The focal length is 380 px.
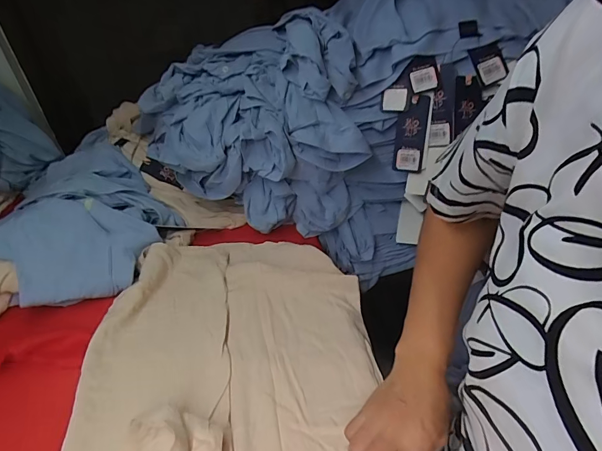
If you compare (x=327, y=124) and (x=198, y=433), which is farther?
(x=327, y=124)

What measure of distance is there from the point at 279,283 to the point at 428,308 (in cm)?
22.1

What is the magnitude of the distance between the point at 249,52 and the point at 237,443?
0.543m

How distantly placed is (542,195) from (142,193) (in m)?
0.609

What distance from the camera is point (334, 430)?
0.393 m

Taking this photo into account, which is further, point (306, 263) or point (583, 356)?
point (306, 263)

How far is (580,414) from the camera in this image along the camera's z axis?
0.181 m

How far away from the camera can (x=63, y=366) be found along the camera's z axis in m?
0.470

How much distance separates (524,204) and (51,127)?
3.468 ft

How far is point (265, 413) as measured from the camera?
1.343ft

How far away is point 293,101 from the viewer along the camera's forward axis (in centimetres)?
55.2

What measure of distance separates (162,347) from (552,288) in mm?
431

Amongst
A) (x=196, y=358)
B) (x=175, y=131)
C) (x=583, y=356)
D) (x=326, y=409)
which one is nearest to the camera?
(x=583, y=356)

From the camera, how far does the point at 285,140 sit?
0.563 m

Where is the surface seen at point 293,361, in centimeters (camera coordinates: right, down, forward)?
(-0.9, 16.4, 46.2)

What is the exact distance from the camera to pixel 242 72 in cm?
60.2

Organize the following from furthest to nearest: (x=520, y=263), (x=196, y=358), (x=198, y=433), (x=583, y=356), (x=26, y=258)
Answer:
(x=26, y=258) → (x=196, y=358) → (x=198, y=433) → (x=520, y=263) → (x=583, y=356)

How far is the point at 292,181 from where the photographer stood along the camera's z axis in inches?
24.51

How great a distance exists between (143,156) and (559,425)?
72.1cm

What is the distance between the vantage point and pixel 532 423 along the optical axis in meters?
0.199

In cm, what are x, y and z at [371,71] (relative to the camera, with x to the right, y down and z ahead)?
(10.4, -22.8, 56.6)

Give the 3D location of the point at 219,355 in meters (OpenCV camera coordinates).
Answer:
(-0.099, 0.158, 0.467)

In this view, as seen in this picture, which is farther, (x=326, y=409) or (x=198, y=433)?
(x=326, y=409)
